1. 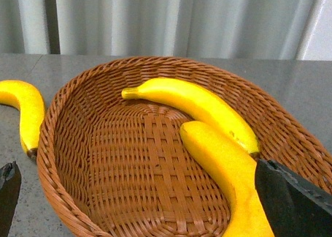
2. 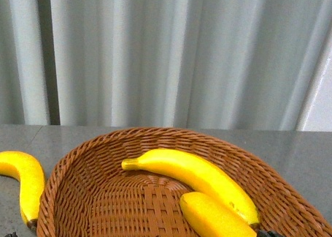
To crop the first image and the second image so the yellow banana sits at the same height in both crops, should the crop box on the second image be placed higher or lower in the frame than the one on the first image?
lower
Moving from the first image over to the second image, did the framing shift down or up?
up
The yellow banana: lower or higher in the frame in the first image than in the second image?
higher
